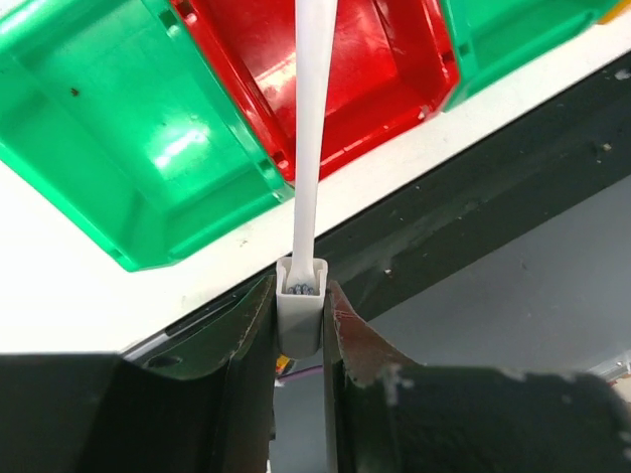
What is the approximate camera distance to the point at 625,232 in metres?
0.466

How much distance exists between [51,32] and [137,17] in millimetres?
51

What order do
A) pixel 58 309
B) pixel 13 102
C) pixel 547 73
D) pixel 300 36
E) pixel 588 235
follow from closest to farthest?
pixel 300 36 < pixel 13 102 < pixel 547 73 < pixel 58 309 < pixel 588 235

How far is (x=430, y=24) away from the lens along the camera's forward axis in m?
0.213

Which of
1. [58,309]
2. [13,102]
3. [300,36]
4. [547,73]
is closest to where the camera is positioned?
[300,36]

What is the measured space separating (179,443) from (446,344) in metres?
0.528

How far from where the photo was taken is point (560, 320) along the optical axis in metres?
0.539

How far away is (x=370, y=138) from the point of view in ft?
0.927

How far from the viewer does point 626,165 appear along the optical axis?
1.328 feet

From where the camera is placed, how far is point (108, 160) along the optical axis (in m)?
0.287

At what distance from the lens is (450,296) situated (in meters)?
0.460

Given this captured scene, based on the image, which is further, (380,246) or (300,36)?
(380,246)

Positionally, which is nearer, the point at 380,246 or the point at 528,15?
the point at 528,15

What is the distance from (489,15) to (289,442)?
33.0 cm

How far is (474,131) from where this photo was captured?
13.66 inches

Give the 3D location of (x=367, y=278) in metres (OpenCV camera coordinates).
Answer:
(0.055, 0.044, 0.415)

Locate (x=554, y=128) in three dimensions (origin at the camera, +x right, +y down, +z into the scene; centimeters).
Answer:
(21.9, -9.9, 36.2)

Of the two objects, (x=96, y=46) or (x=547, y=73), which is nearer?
(x=96, y=46)

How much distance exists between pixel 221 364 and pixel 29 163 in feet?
0.683

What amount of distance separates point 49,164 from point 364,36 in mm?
220

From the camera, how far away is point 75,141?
0.261m

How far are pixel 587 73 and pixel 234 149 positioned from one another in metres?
0.307

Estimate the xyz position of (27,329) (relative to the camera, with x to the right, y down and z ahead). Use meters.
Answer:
(-0.270, 0.087, 0.365)
